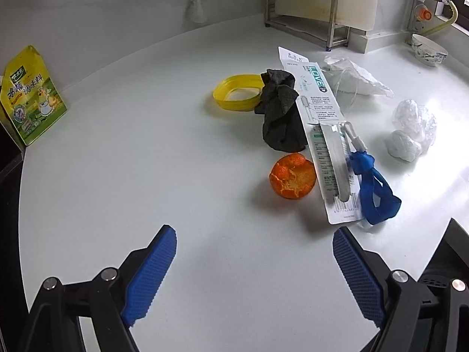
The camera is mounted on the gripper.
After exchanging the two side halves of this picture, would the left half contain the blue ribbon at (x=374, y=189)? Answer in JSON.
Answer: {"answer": "yes"}
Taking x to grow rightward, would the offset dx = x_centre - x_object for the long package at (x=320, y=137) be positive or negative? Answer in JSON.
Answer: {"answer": "negative"}
